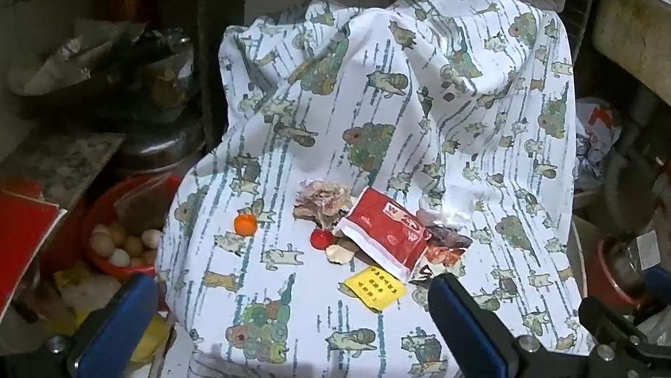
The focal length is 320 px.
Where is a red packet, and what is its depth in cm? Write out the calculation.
Pixel: (383, 232)
Endpoints: (352, 205), (420, 259)
Span in the image = sqrt((420 - 352)**2 + (259 - 205)**2) = 87 px
Physical span ~ 10.9 cm
Distance from the camera = focal length * physical span / span in the image = 320 * 10.9 / 87 = 40.1 cm
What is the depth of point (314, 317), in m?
0.32
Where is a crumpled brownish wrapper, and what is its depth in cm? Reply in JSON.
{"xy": [322, 198], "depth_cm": 39.6}
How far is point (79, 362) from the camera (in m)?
0.06
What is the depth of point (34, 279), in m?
0.21
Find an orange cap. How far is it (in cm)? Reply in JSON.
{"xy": [245, 225], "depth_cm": 41.1}
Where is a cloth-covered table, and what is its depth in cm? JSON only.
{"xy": [296, 315], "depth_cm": 32.2}
